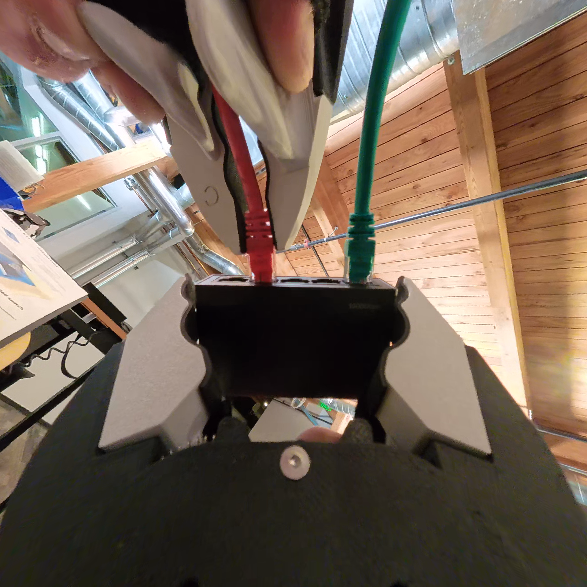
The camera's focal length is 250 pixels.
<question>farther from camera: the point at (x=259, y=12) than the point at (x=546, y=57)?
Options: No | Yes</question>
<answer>No</answer>
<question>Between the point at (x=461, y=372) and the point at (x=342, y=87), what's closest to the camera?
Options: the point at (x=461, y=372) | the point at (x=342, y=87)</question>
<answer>the point at (x=461, y=372)</answer>
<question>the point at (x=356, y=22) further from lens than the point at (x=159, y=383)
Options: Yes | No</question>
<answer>Yes</answer>
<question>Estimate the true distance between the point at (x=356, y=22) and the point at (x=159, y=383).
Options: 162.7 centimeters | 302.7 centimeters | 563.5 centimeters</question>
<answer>162.7 centimeters</answer>
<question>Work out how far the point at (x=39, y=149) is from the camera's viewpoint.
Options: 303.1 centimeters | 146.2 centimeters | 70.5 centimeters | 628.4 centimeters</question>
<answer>303.1 centimeters</answer>
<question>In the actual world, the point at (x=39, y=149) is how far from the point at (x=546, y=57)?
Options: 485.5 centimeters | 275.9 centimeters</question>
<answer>485.5 centimeters</answer>
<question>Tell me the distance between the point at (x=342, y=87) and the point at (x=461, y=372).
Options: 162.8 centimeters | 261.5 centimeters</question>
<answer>162.8 centimeters</answer>
